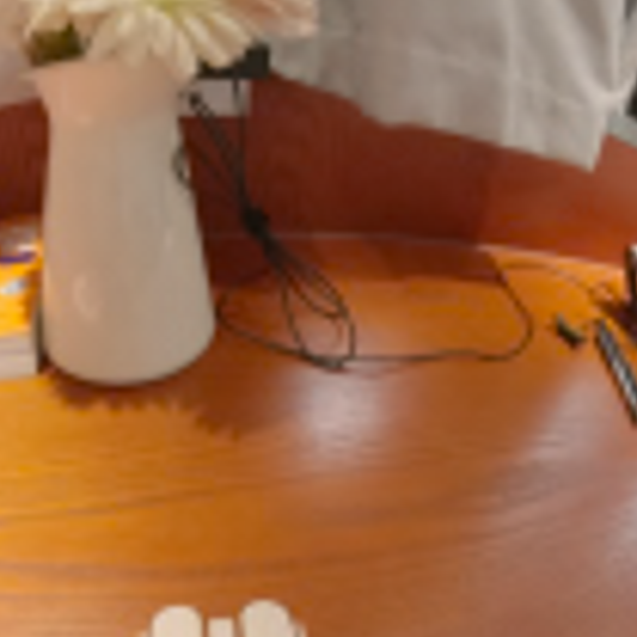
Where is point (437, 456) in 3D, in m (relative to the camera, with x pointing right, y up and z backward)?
(0.081, -0.086, -0.340)

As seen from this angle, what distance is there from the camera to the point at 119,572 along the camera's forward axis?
232 millimetres

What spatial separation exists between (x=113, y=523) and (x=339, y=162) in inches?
16.82

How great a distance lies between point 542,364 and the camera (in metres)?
0.461

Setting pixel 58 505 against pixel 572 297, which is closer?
pixel 58 505

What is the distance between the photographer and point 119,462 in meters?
0.293

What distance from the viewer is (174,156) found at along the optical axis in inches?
12.31

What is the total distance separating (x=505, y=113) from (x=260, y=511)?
381 mm

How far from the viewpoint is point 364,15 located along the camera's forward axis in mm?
362

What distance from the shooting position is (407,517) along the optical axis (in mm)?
294

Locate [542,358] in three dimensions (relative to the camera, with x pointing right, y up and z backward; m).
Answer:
(0.210, -0.025, -0.471)

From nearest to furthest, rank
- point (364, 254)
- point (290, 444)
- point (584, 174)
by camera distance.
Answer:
point (290, 444)
point (364, 254)
point (584, 174)

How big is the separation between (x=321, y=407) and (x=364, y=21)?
0.974 feet

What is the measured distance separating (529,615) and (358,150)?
0.457 metres

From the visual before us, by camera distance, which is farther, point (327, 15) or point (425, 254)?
point (425, 254)

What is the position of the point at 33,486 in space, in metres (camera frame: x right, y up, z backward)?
(-0.162, -0.091, -0.265)

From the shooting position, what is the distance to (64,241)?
0.308m

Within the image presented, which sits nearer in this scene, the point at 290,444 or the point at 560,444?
the point at 290,444

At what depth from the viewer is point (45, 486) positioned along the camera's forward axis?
0.875 feet

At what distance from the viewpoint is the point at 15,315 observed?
1.114 feet

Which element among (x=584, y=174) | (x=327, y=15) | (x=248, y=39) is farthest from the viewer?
(x=584, y=174)

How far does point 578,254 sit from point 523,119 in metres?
0.345

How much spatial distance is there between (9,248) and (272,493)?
0.322m
